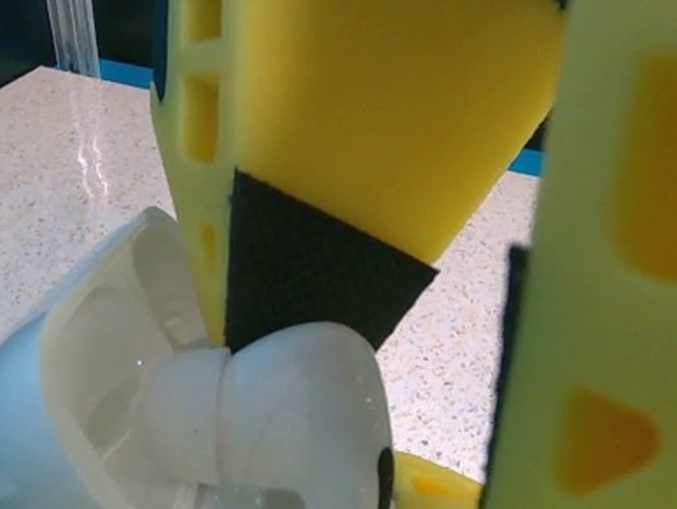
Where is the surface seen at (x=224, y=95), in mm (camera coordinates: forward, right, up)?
(68, -12, 16)

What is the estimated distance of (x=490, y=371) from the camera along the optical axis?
17.84 inches

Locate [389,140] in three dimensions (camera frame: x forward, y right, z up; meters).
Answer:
(0.075, 0.005, 0.012)

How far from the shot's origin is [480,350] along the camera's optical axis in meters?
0.469

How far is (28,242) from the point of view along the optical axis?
515 millimetres

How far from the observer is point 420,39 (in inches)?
2.96

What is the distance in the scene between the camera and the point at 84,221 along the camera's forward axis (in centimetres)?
54.4

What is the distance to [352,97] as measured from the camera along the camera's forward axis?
0.072m

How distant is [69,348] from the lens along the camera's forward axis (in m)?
0.056

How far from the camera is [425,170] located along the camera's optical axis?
0.258 feet

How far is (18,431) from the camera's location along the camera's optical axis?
0.156 ft

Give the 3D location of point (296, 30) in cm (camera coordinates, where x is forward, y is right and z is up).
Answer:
(6.7, -0.4, 2.2)

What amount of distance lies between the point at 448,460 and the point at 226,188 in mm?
357

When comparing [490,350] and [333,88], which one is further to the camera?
[490,350]

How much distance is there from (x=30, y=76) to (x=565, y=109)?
0.835 meters

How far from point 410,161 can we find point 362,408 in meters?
0.029

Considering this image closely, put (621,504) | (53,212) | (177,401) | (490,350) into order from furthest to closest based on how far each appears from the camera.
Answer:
(53,212) → (490,350) → (177,401) → (621,504)

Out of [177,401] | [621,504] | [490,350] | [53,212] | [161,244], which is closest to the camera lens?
[621,504]

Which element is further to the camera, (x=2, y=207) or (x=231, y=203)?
(x=2, y=207)

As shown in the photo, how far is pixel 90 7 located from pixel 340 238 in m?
0.820

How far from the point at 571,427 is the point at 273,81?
44 millimetres

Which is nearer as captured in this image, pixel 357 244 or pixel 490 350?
pixel 357 244

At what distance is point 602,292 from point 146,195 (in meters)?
0.579
